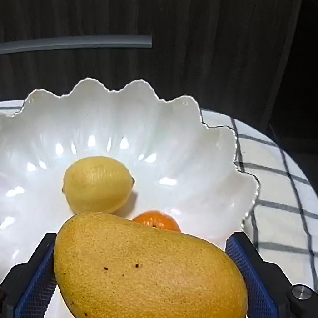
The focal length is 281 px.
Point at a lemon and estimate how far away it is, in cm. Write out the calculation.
Position in the image: (97, 183)
Edge pixels: (62, 185), (133, 184)
Apparent span = √((133 − 62)² + (185 − 184)²) = 71 px
Physical span ≈ 6.3 cm
Depth = focal length × physical span ÷ apparent span = 281 × 6.3 ÷ 71 = 24.9 cm
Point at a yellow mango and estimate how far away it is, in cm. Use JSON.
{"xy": [152, 281], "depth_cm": 8.1}
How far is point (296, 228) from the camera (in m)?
0.256
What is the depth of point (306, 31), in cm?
57.7
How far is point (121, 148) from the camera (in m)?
0.321
